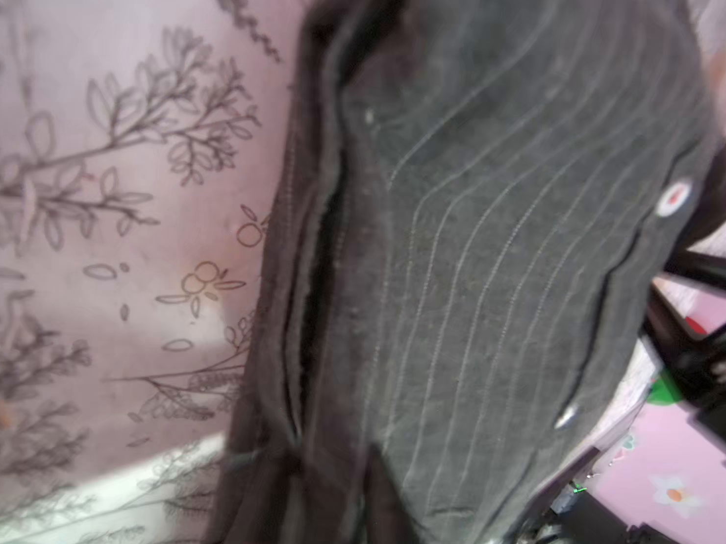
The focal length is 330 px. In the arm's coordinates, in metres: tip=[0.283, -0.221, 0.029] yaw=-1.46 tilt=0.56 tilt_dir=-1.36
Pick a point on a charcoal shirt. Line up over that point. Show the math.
Charcoal shirt: at (489, 216)
Where the gripper would land: (302, 410)
Gap right in the picture ≈ 0.041 m
Gap up in the picture ≈ 0.063 m
Picture right, in the arm's axes = (cos(yaw), sin(yaw)) = (cos(-1.46), sin(-1.46)) = (0.111, -0.994)
Picture up, in the arm's axes = (-sin(yaw), cos(yaw)) = (0.994, 0.111)
Move = gap right × picture right + gap up × picture up = 0.041 × (0.111, -0.994) + 0.063 × (0.994, 0.111) = (0.067, -0.034) m
New position = tip + move = (0.283, -0.221) + (0.067, -0.034) = (0.350, -0.255) m
Distance to move = √(0.067² + (-0.034)²) = 0.075 m
Lined up before the move (within 0.02 m)? 0.075 ≥ 0.02, so no
